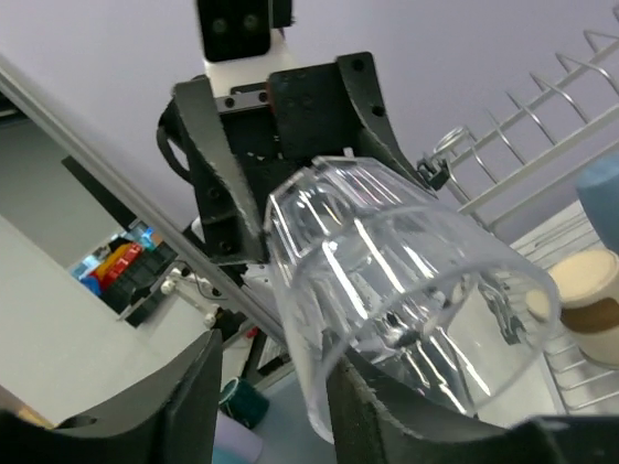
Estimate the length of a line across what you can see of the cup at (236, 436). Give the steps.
True size ≈ 5.5 cm
Edge pixels: (227, 451), (243, 426)
Size in the image = √((243 - 227)² + (451 - 426)²) = 30 px
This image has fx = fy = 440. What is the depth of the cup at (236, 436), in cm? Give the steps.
Distance = focal length · true size / size in the image = 440 · 5.5 / 30 = 80.7 cm
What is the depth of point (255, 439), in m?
0.830
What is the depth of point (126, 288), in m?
3.121
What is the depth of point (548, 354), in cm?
48.7
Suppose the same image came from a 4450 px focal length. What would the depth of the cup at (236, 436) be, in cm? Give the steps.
Distance = focal length · true size / size in the image = 4450 · 5.5 / 30 = 815.8 cm
